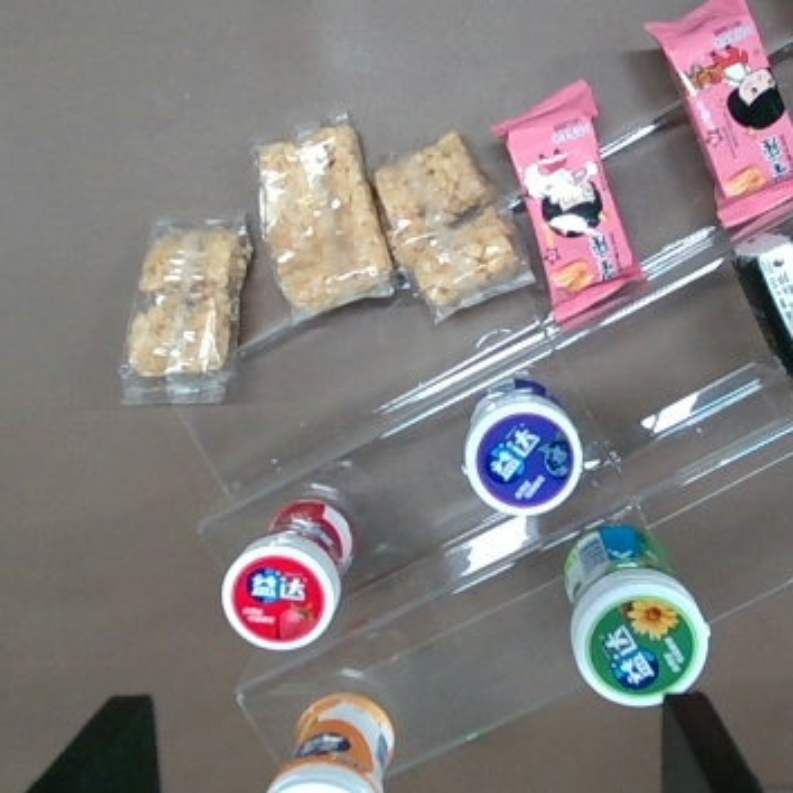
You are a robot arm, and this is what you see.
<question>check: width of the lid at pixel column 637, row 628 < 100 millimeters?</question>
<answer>yes</answer>
